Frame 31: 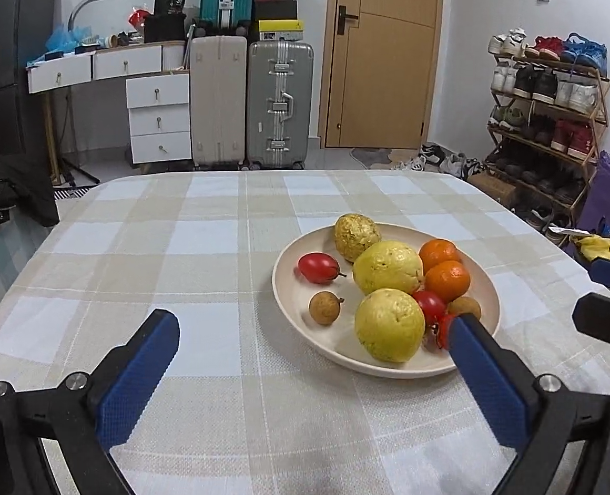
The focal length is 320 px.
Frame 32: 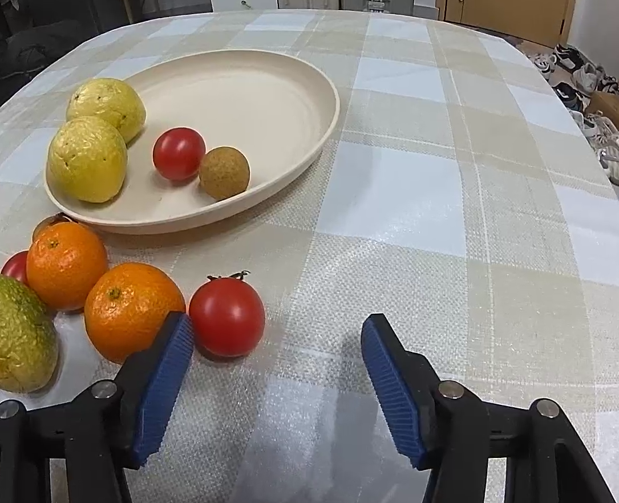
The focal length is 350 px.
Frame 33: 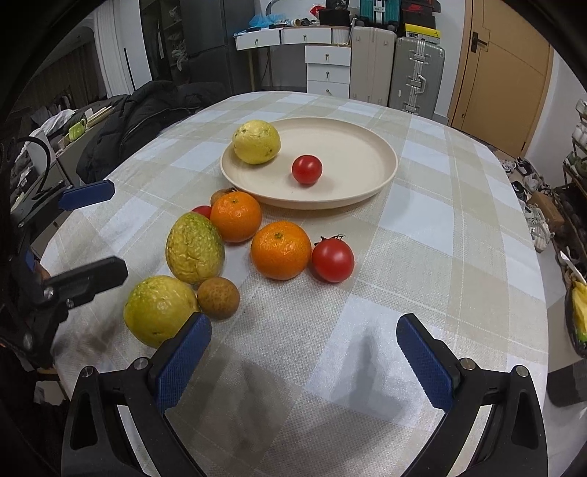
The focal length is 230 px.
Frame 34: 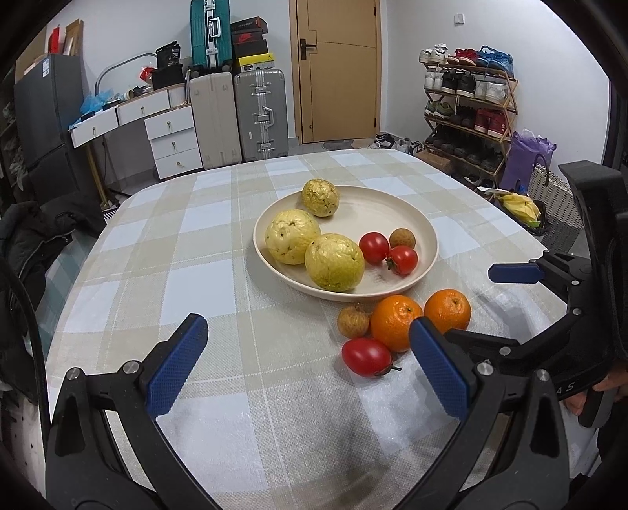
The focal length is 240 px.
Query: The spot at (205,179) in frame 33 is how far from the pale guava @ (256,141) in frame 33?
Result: 85 mm
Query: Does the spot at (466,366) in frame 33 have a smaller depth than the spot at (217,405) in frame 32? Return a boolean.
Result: true
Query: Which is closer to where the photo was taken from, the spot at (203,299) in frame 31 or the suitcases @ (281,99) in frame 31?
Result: the spot at (203,299) in frame 31
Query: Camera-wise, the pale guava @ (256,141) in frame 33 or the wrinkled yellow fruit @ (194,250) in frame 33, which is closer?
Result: the wrinkled yellow fruit
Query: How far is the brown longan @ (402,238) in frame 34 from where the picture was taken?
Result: 280 mm
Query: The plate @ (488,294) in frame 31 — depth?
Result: 306 mm
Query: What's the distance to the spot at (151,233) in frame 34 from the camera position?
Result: 351 mm
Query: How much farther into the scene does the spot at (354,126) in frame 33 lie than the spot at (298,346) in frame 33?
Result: 146 mm
